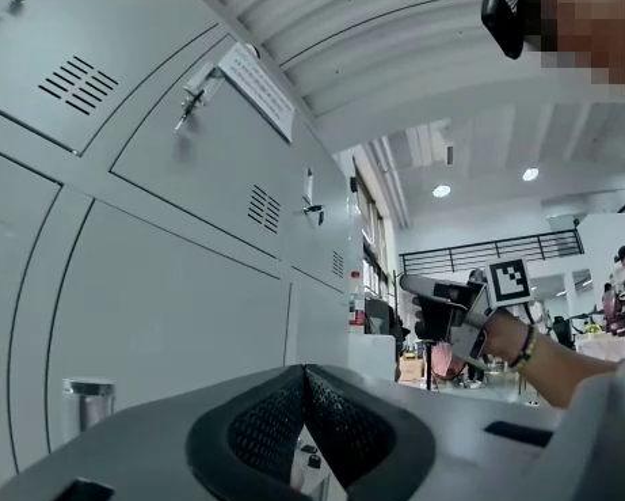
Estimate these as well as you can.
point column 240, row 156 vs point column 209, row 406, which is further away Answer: point column 240, row 156
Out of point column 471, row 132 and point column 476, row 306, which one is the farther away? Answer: point column 471, row 132
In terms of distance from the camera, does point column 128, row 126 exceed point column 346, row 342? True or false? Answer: false
